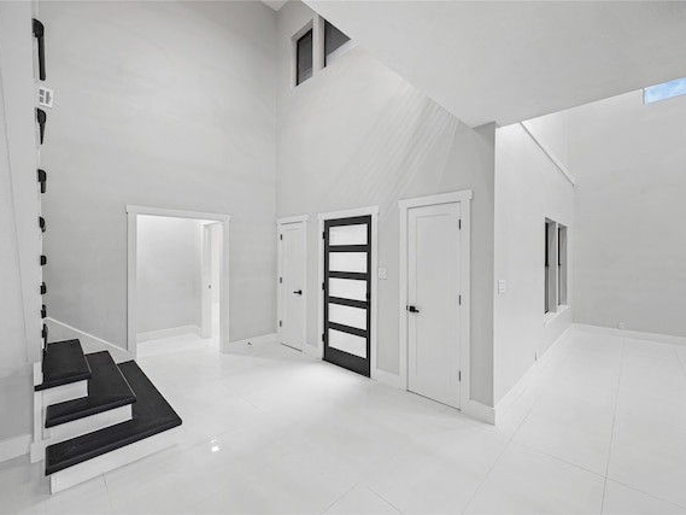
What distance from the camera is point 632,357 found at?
4465mm

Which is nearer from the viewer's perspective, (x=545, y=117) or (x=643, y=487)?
(x=643, y=487)

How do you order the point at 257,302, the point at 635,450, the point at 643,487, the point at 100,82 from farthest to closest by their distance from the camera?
the point at 257,302, the point at 100,82, the point at 635,450, the point at 643,487

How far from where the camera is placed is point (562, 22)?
1564mm

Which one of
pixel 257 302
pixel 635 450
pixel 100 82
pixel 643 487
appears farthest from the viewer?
pixel 257 302

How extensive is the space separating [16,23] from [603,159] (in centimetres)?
785

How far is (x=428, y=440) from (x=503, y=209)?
7.16ft

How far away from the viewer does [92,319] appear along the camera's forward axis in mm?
3774

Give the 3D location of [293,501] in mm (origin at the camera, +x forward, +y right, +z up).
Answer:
(1930, -305, -1512)

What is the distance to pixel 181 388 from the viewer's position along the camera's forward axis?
3.54 m

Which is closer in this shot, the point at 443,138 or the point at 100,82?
the point at 443,138

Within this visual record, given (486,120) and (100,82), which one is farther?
(100,82)

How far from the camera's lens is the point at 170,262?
5.80 metres

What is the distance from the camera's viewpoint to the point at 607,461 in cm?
224

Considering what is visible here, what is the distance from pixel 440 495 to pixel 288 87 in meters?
5.67

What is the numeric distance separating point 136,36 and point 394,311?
4.82 meters

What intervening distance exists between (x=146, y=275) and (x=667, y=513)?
665cm

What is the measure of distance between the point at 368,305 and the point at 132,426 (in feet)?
8.33

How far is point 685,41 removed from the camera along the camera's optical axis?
5.40ft

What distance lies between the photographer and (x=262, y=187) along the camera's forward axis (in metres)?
5.29

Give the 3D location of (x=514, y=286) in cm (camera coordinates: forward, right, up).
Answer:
(322, 180, -31)

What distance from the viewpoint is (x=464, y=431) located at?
2666 millimetres

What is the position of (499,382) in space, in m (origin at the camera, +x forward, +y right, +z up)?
(2.89, 1.48, -1.18)
